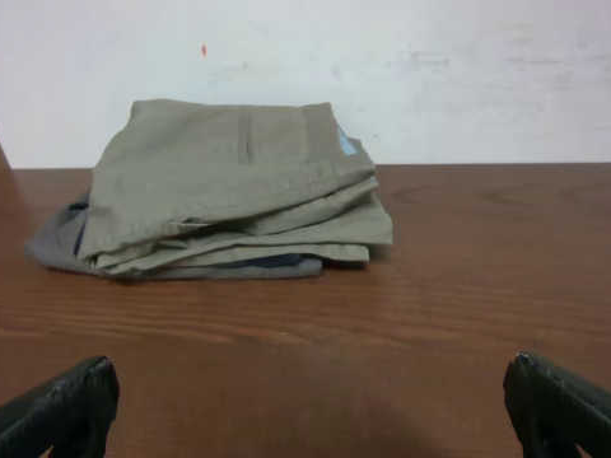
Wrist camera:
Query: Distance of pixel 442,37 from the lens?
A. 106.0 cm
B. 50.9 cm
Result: B
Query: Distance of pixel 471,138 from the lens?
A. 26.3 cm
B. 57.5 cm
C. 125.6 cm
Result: B
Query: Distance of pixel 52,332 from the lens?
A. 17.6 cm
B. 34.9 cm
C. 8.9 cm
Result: B
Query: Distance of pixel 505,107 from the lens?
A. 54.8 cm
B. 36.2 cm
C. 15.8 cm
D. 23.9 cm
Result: A
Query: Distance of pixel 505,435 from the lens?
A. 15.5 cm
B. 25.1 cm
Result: B
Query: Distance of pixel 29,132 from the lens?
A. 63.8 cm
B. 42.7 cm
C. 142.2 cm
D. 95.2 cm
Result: A
